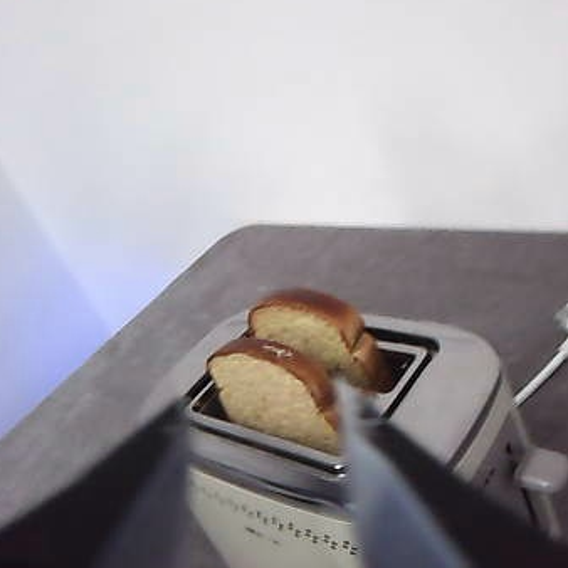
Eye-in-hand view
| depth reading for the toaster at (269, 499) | 44.5 centimetres |
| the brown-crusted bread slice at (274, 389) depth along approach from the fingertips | 30.1 centimetres |
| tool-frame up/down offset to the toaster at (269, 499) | 21.5 centimetres down |
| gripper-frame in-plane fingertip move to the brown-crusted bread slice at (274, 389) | 0.3 centimetres to the right, 17.0 centimetres down |
